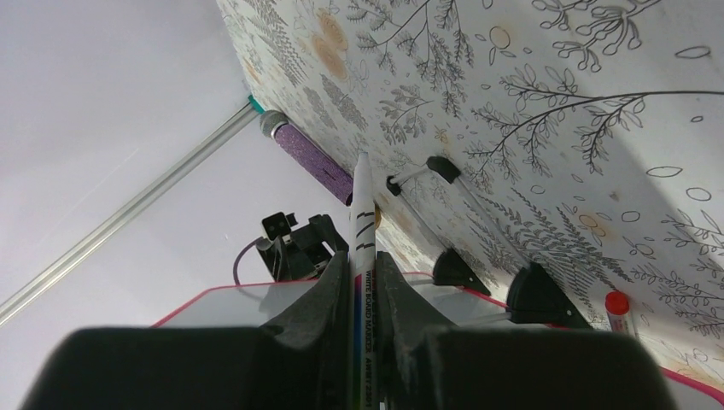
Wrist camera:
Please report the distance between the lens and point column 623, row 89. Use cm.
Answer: 10.7
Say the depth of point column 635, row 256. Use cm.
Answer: 15.9
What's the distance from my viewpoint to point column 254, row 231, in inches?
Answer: 36.9
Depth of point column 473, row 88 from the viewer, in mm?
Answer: 165
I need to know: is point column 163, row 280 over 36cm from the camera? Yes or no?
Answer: yes
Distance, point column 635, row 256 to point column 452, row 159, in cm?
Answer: 11.4
